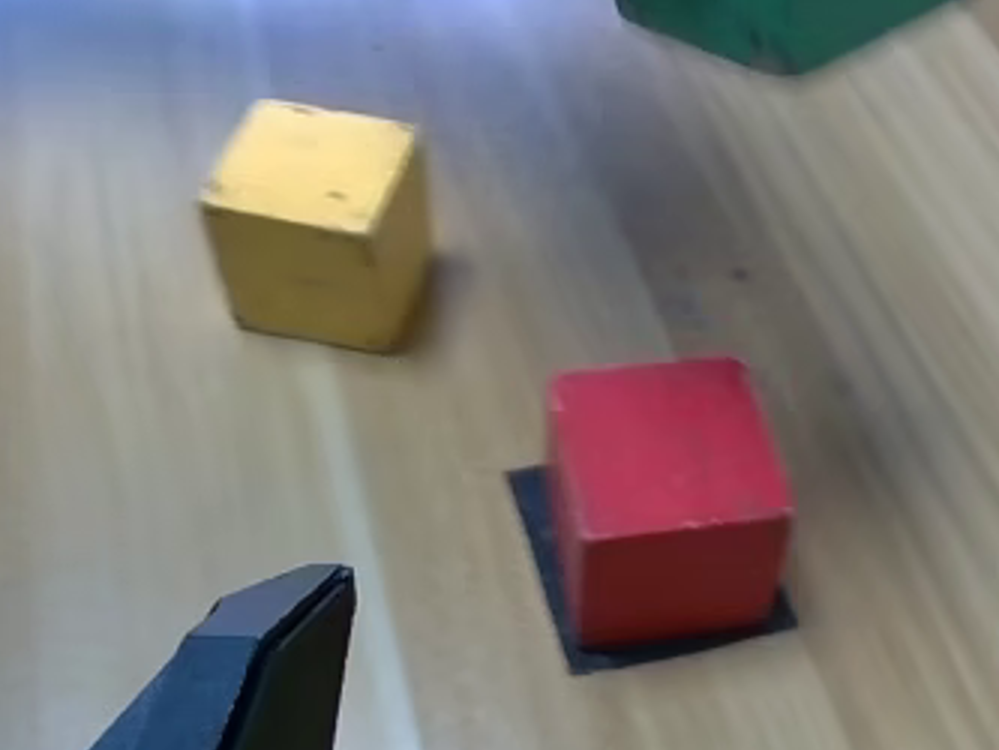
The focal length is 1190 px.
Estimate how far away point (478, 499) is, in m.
0.26
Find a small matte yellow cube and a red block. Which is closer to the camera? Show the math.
Small matte yellow cube: at (316, 193), depth ≈ 24.9 cm
Red block: at (661, 463), depth ≈ 21.3 cm
Compare the depths: 21.3 < 24.9
Closer: red block
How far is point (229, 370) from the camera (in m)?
0.27
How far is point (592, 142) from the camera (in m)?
0.32
